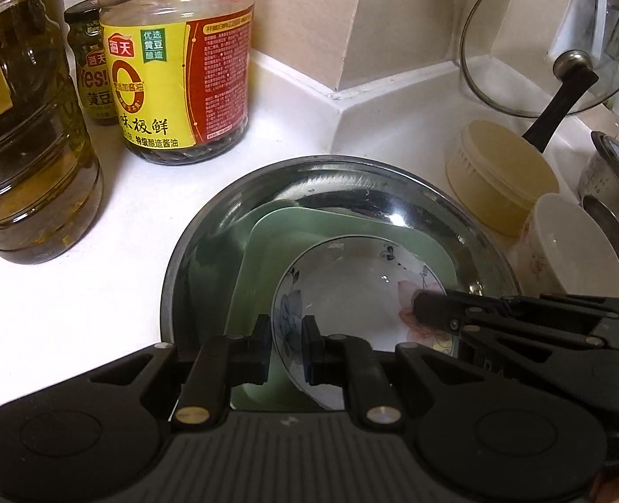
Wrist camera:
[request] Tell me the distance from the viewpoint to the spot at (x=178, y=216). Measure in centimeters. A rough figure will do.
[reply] 22 centimeters
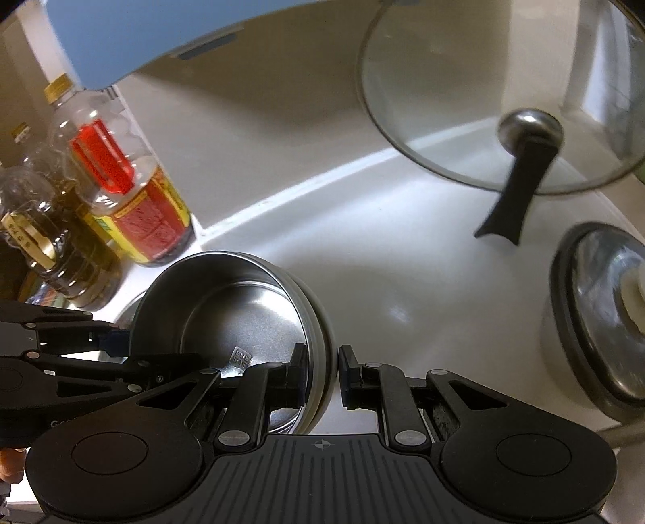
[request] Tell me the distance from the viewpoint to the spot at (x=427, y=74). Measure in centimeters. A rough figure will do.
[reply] 30 centimeters
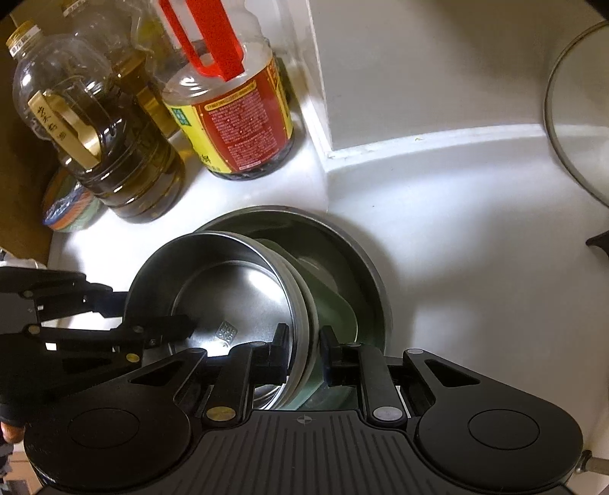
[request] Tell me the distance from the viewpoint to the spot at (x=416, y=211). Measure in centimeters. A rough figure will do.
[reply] 26 centimeters
